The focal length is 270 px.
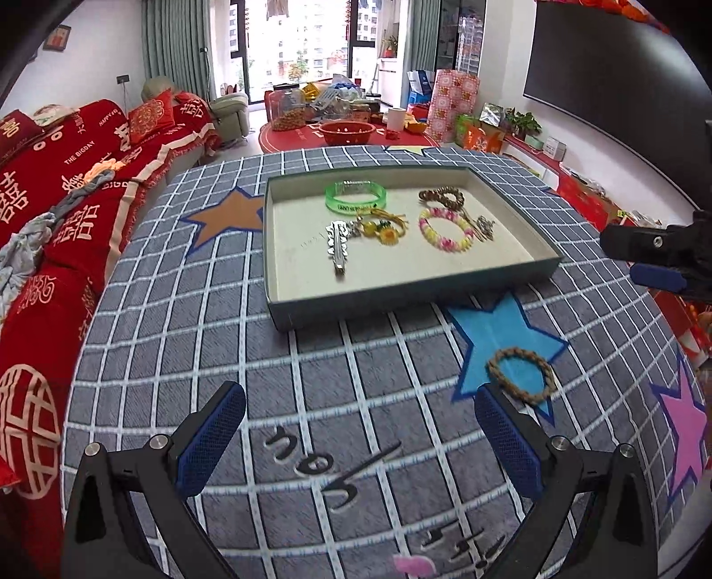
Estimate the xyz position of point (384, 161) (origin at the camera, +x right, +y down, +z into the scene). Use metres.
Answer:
(0.043, -0.247, 0.427)

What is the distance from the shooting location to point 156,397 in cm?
16.0

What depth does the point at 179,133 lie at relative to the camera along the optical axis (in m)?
1.215

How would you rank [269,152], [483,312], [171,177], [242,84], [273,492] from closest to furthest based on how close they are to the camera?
[273,492] < [483,312] < [269,152] < [171,177] < [242,84]

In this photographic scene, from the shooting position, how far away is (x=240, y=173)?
15.83 inches

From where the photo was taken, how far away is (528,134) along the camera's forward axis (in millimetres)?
1714

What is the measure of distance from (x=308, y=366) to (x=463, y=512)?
143mm

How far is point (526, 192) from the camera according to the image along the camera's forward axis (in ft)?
1.333

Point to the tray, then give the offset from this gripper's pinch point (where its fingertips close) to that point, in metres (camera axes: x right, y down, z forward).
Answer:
(400,292), offset (0.030, -0.044, 0.068)

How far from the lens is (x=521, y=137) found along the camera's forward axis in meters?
1.754

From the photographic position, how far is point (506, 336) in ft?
0.678

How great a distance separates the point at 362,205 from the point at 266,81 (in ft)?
15.455

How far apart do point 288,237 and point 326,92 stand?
1.224 metres

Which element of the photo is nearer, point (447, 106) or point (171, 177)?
point (171, 177)

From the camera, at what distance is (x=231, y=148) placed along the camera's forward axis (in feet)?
6.756

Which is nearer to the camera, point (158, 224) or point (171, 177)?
point (158, 224)

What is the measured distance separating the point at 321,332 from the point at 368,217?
15.4 cm

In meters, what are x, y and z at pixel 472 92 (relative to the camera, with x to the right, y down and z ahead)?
(1.057, -1.977, 1.830)
